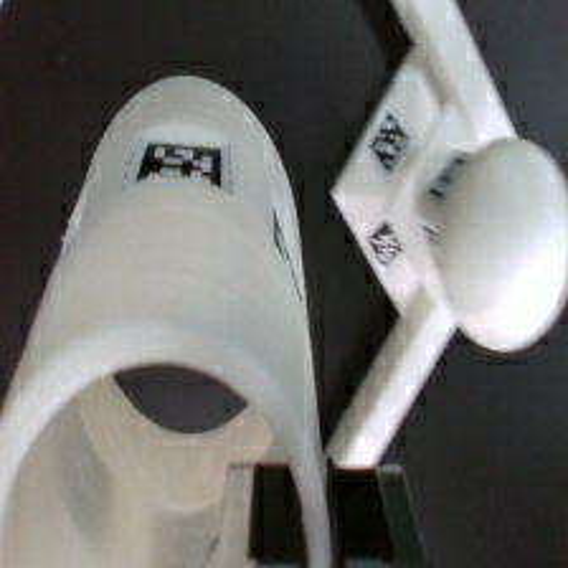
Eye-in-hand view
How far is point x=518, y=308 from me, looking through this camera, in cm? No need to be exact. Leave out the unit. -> 19
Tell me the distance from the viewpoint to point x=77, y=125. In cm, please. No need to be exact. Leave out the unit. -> 28
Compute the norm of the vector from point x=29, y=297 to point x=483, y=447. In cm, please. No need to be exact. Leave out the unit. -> 38
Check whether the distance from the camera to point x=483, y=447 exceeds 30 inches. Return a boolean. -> false
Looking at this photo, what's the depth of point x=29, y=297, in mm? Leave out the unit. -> 298
